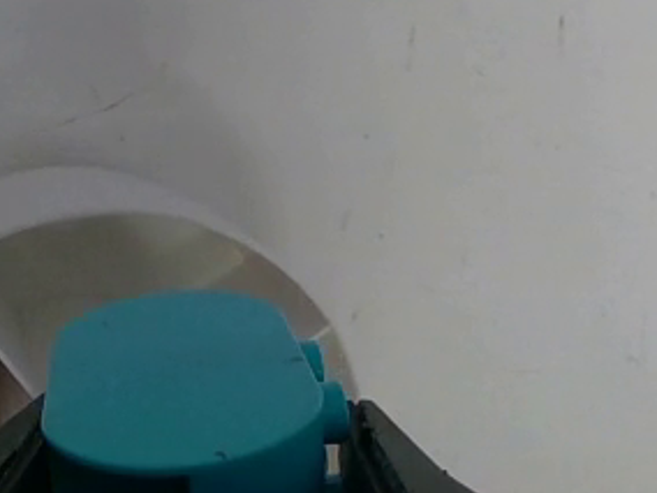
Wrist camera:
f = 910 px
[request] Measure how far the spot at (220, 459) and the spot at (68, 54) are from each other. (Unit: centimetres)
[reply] 21.4 centimetres
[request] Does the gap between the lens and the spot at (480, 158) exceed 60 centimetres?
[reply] no
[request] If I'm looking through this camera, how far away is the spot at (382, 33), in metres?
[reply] 0.330 metres
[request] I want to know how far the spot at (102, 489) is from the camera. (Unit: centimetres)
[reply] 10.6 centimetres
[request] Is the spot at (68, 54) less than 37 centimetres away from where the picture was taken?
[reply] yes
